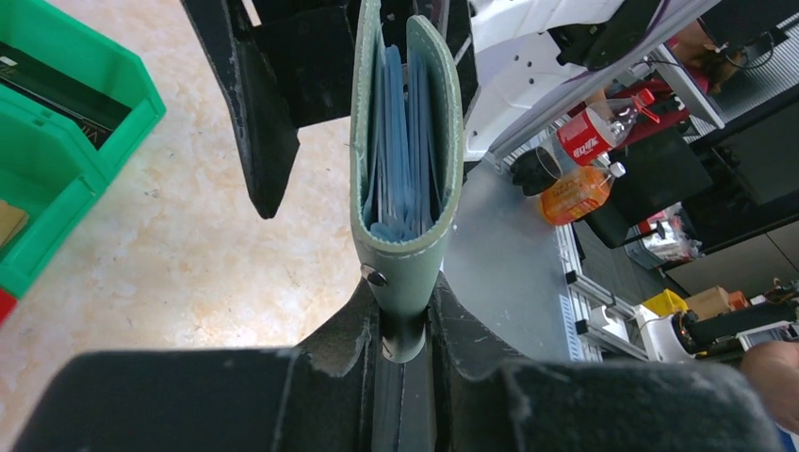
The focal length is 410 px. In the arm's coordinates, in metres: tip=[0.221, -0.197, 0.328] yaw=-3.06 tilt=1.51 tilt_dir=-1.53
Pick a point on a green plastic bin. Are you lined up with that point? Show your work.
Green plastic bin: at (57, 171)
Going straight down, the gripper lands at: (204, 421)
Error right in the image ≈ -0.183 m
Error up in the image ≈ 0.172 m
Image right, in the arm's axes = (cos(yaw), sin(yaw)) = (cos(-3.06), sin(-3.06)) = (-0.997, -0.082)
Image up, in the arm's axes = (-sin(yaw), cos(yaw)) = (0.082, -0.997)
Move = error right × image right + error up × image up = -0.183 × (-0.997, -0.082) + 0.172 × (0.082, -0.997) = (0.197, -0.156) m
Target = tip + move = (0.221, -0.197) + (0.197, -0.156) = (0.418, -0.353) m
Distance to move = √(0.197² + (-0.156)²) = 0.251 m
Lined up (within 0.02 m)? 0.251 ≥ 0.02, so no
